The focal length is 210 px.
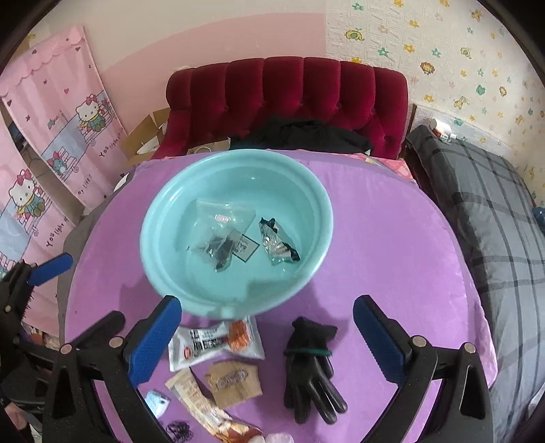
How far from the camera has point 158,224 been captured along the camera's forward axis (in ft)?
0.959

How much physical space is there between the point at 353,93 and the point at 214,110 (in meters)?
0.678

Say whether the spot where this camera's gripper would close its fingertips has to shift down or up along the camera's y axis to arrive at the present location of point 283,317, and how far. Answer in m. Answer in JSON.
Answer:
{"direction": "down", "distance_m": 0.078}

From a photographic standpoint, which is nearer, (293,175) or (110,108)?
(293,175)

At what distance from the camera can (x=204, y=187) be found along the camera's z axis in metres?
0.352

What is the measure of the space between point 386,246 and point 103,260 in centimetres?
55.8

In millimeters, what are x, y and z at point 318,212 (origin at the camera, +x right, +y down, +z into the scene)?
(66, -32, 274)

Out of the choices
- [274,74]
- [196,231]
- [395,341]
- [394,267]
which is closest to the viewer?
[395,341]

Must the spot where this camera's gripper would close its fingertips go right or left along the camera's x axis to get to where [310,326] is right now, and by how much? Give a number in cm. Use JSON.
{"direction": "right", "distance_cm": 4.9}

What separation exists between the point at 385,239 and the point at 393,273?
0.205 feet

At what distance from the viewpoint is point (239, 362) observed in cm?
24.0

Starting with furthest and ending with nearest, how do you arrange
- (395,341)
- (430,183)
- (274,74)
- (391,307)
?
1. (430,183)
2. (274,74)
3. (391,307)
4. (395,341)

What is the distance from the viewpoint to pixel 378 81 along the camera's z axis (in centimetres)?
67.6

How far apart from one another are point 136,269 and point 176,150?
0.749m

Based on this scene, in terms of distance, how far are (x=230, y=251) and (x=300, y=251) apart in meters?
0.115

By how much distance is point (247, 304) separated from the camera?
0.208 metres

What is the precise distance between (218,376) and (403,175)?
549mm

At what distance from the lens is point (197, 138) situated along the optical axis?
99.1 cm

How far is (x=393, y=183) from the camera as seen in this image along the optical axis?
15.05 inches

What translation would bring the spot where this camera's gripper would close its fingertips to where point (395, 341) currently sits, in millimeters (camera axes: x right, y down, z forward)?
(50, 6, -64)

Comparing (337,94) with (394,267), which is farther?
(337,94)

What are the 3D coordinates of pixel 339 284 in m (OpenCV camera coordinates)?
(0.106, 0.072, 0.296)

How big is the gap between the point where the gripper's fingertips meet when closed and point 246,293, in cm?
18.3

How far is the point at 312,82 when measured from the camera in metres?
0.751

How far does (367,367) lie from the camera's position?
224mm

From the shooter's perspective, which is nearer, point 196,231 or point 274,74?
point 196,231

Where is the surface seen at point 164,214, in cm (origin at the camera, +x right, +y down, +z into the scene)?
(-16.7, -3.5, 30.5)
